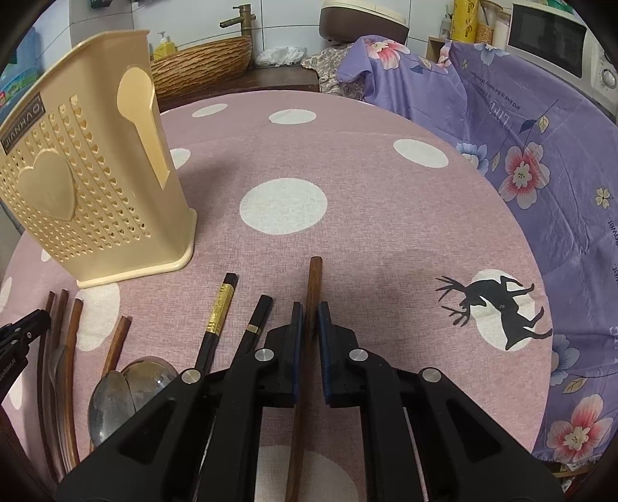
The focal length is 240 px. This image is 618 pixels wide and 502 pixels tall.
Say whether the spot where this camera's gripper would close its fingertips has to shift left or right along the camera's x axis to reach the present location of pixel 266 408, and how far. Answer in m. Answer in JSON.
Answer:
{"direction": "left", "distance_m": 0.023}

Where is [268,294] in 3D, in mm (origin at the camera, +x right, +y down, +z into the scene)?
(-25, 27, 139)

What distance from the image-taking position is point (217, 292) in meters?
0.139

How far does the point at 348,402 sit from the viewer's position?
6.4 cm

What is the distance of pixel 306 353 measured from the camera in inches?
4.55

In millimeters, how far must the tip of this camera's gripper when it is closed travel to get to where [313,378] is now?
36

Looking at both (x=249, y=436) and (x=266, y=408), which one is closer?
(x=249, y=436)

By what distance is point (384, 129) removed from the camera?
28.5 cm

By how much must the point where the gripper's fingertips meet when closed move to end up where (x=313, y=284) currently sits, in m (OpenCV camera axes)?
(0.001, -0.016, 0.009)

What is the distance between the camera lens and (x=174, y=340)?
11.8 cm

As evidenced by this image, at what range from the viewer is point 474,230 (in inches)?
6.67

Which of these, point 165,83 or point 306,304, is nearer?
point 306,304

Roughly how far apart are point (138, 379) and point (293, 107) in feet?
1.305

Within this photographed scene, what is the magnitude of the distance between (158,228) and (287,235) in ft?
0.288

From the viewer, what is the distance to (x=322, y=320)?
0.102 meters

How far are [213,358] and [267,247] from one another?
0.081 meters

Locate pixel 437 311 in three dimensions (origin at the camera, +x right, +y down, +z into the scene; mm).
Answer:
(79, 38, 128)

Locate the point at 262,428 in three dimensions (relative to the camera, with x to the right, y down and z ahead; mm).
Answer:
(-23, 88, 91)

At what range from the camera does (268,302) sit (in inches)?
5.09

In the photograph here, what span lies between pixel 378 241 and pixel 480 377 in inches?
4.58

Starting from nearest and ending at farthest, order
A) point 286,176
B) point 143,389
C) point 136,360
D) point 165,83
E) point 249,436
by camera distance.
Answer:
1. point 249,436
2. point 143,389
3. point 136,360
4. point 286,176
5. point 165,83

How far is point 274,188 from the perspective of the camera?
0.201m

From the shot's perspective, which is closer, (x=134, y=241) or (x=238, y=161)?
(x=134, y=241)

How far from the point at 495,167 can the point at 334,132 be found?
18.83 inches

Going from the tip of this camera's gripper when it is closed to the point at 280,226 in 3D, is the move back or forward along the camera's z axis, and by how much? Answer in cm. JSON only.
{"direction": "forward", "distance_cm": 4.4}

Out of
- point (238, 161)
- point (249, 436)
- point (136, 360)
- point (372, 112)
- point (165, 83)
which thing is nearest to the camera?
point (249, 436)

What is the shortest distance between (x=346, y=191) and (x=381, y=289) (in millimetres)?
95
